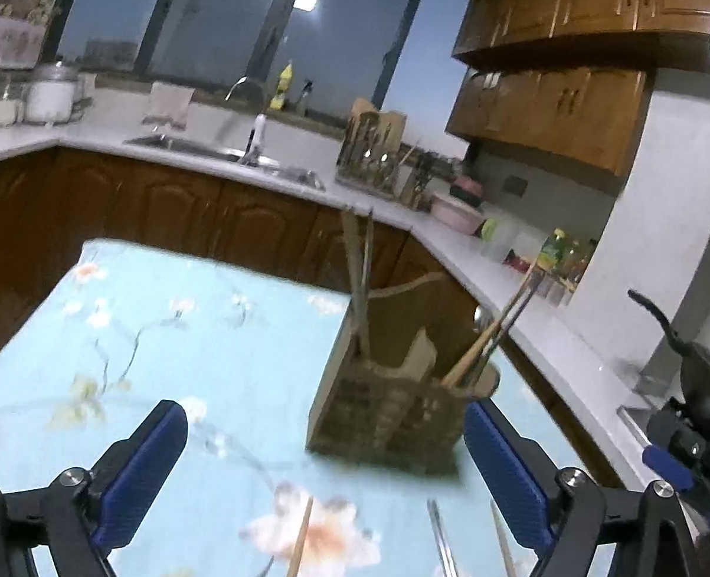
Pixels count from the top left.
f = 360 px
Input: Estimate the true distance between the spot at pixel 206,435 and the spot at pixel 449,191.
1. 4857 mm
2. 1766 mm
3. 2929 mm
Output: 2.
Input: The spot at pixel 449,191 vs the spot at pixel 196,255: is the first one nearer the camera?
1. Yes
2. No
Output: 2.
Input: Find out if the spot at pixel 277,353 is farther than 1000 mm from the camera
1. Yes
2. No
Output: 2.
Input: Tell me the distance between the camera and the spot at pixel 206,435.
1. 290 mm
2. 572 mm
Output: 1.
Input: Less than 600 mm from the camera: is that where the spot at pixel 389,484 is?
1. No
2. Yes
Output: 2.
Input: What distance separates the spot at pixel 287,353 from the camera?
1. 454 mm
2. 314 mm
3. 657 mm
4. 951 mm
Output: 1.
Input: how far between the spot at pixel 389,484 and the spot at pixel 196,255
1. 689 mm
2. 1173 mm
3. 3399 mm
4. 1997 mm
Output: 2.
